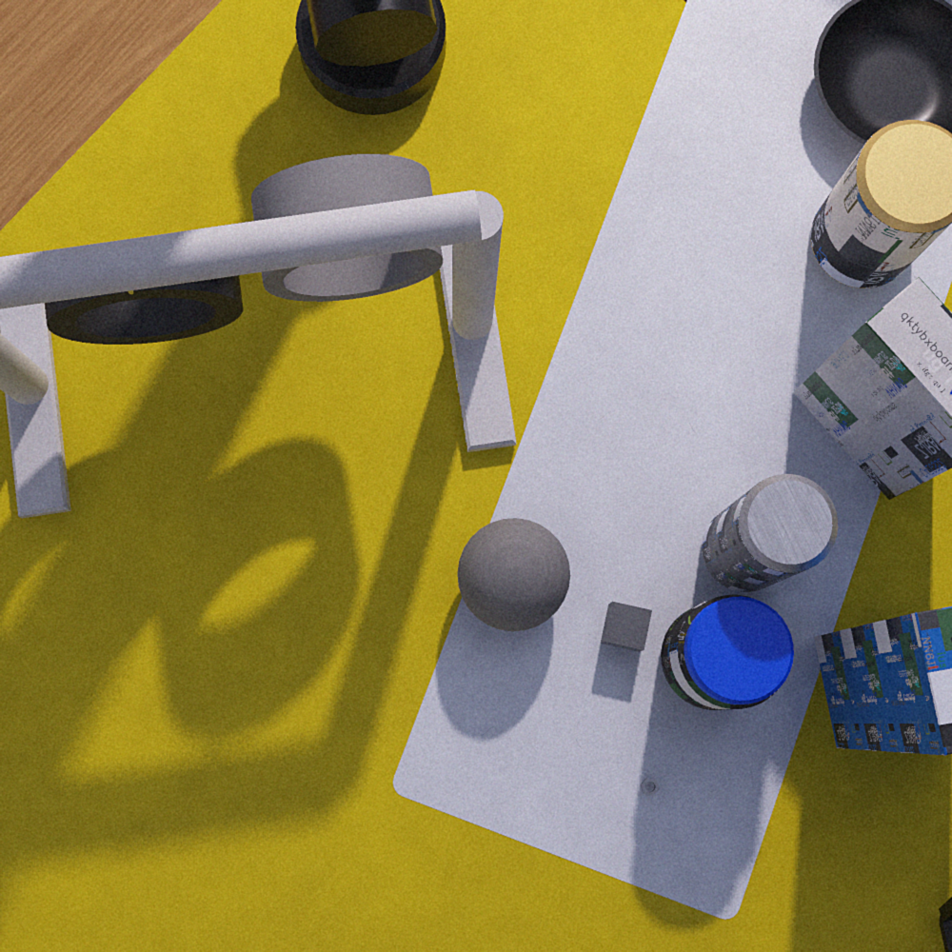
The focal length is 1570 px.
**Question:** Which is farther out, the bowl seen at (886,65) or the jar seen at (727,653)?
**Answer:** the bowl

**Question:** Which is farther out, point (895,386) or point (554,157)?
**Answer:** point (554,157)

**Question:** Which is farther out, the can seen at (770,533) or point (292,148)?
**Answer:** point (292,148)

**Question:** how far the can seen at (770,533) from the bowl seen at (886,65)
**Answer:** 36.2 cm

